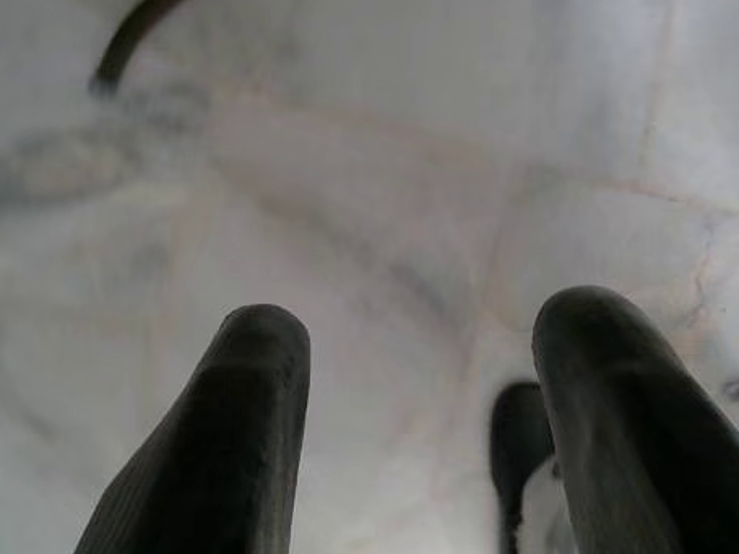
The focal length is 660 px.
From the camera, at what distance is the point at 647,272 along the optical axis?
1.997 feet

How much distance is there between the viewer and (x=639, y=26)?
24.40 inches

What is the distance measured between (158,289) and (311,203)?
172 millimetres

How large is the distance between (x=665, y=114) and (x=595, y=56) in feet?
0.28

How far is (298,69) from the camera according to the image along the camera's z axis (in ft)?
2.10

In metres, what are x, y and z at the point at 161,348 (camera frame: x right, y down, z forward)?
(-0.203, 0.070, 0.644)

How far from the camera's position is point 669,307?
0.61 m

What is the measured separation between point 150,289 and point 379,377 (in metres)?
0.24

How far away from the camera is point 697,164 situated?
609mm

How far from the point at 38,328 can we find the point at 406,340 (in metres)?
0.37

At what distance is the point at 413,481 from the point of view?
62.1cm

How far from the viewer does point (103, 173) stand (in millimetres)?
652

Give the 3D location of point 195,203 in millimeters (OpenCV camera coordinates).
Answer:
(-168, -70, 644)

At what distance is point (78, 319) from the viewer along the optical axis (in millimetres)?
652

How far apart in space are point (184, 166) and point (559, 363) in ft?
1.97

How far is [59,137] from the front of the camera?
656 mm

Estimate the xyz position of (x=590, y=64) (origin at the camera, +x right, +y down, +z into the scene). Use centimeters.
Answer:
(20.7, -20.0, 62.2)

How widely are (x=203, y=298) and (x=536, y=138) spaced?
13.88 inches
